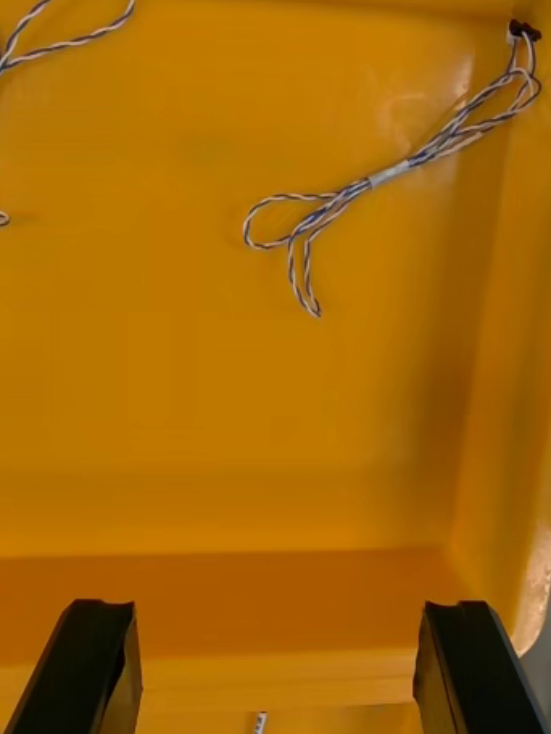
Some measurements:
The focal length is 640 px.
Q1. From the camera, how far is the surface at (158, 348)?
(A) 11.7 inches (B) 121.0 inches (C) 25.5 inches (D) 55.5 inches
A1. A

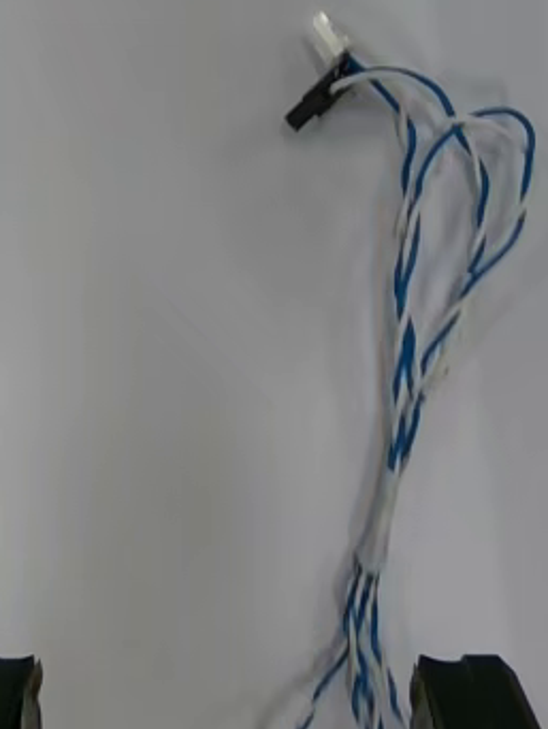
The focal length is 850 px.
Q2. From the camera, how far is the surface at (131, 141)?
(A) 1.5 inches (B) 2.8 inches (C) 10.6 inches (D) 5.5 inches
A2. D

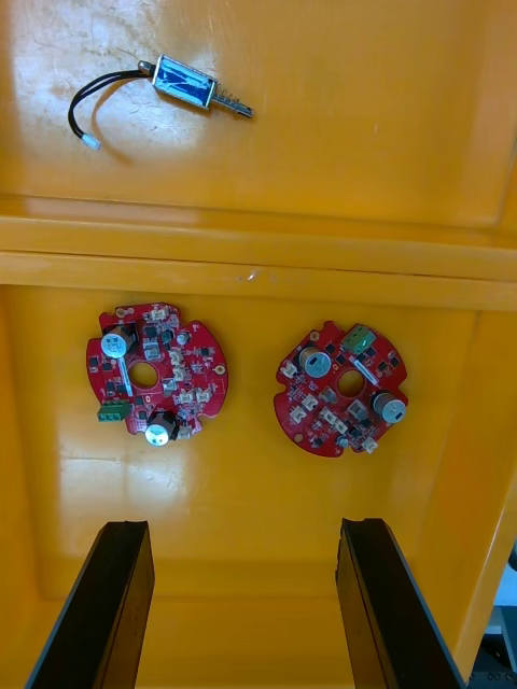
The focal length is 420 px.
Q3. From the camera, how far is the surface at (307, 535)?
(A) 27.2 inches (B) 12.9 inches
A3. B

